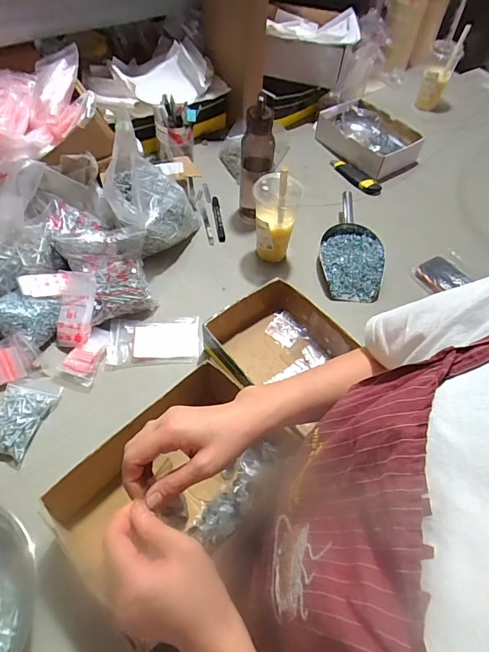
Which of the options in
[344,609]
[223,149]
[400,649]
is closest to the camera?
[400,649]

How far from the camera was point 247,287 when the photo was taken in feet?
2.60

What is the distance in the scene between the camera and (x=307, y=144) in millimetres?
1062

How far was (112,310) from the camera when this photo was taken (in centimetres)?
69.5

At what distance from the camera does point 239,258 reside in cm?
83.7

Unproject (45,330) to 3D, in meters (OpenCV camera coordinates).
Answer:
(-0.334, 0.008, 0.671)

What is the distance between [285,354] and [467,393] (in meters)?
0.43

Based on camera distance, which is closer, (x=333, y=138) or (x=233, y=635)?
(x=233, y=635)

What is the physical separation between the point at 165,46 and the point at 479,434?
125.5 centimetres

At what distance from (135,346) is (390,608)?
0.55 meters

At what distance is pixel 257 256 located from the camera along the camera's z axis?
2.728ft

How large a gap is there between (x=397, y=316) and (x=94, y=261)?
1.728 ft

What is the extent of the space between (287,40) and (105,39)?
1.594 ft

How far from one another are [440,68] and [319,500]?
1.23m

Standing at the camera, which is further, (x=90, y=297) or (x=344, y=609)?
(x=90, y=297)

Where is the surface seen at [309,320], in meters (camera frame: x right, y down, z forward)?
(0.115, -0.010, 0.706)

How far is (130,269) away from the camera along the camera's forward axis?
715 mm

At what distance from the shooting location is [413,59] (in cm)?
128.6

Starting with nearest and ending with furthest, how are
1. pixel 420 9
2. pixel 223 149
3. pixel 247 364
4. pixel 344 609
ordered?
pixel 344 609
pixel 247 364
pixel 223 149
pixel 420 9

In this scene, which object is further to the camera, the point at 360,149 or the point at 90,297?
the point at 360,149

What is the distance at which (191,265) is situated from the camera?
2.646ft

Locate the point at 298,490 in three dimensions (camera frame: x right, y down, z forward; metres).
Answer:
(0.050, 0.152, 0.369)

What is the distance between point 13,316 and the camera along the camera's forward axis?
644 mm
